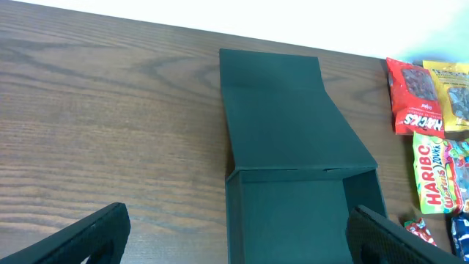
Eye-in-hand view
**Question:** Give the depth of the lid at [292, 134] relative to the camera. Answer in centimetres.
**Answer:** ~34.4 cm

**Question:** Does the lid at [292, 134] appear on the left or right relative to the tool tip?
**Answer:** Right

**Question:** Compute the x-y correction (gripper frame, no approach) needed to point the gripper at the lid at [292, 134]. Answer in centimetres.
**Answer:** 8.0 cm right, then 8.2 cm down

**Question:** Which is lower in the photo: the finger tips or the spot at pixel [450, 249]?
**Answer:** The spot at pixel [450, 249]

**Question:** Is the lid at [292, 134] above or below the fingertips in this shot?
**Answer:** Above

